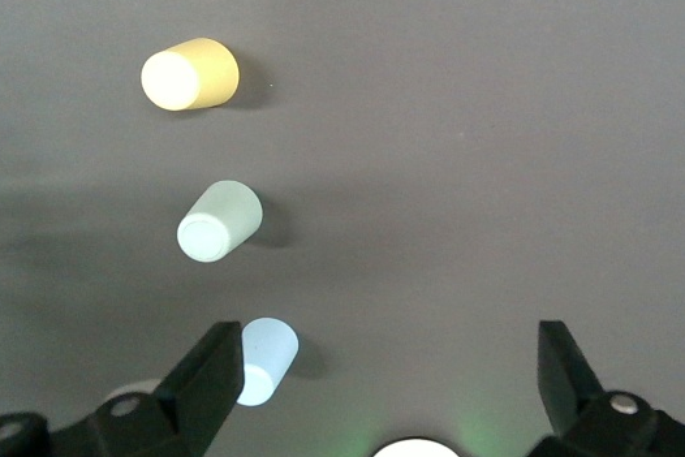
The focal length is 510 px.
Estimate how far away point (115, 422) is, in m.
0.100
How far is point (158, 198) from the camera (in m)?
0.604
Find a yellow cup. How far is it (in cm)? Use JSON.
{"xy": [194, 74], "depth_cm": 48.5}
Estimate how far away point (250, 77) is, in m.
0.563
